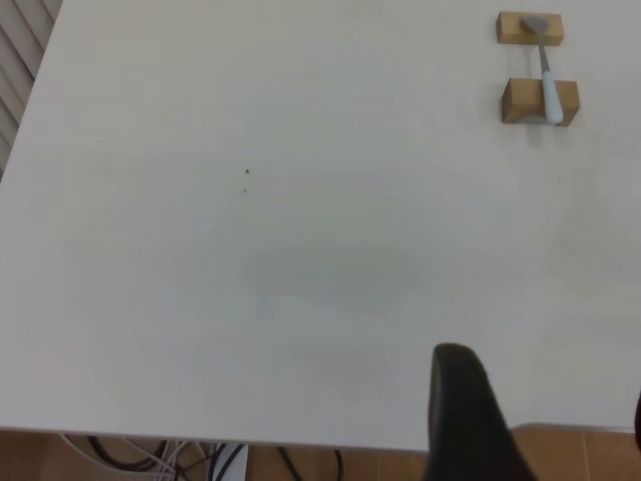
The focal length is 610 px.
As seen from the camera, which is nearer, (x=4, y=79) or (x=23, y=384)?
(x=23, y=384)

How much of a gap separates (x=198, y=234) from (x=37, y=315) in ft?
0.465

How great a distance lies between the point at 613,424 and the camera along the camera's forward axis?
459 millimetres

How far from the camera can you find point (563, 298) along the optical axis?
1.652 ft

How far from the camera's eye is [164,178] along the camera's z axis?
55.4 cm

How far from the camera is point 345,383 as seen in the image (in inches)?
18.59

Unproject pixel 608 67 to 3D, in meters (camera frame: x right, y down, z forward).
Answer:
(0.278, -0.178, 0.612)

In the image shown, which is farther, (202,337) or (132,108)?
(132,108)

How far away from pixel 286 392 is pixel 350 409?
0.050 m

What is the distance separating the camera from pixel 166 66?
0.613 meters

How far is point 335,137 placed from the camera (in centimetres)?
57.5

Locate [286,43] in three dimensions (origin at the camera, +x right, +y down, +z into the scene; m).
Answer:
(-0.041, -0.208, 0.626)

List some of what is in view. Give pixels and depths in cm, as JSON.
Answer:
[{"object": "spoon", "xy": [547, 89], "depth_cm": 54.6}]

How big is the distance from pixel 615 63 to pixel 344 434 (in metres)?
0.451

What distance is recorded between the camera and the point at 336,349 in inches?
19.08

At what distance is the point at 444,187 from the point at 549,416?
0.688ft

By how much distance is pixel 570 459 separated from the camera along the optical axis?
1147mm

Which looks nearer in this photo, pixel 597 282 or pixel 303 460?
pixel 597 282
